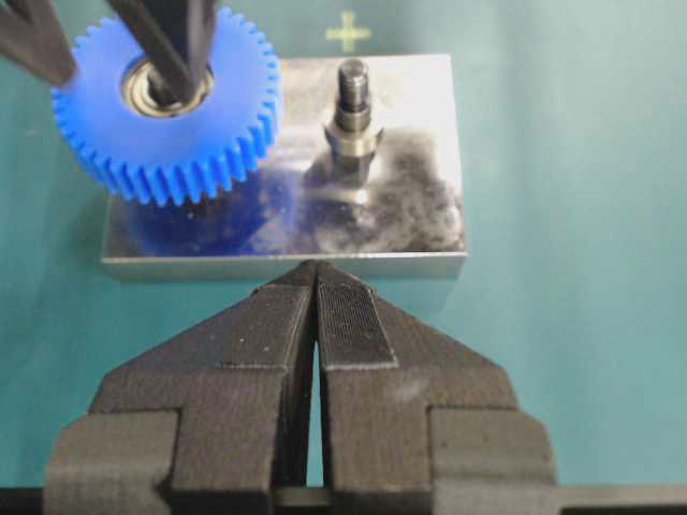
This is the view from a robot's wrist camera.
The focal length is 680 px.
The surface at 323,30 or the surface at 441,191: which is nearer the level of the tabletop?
the surface at 323,30
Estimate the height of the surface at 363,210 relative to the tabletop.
2.2 cm
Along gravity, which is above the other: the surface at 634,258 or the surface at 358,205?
the surface at 358,205
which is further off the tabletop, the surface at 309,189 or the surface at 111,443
the surface at 111,443
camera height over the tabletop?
27.4 cm
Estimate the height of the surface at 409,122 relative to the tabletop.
2.2 cm
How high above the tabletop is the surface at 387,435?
20.8 cm
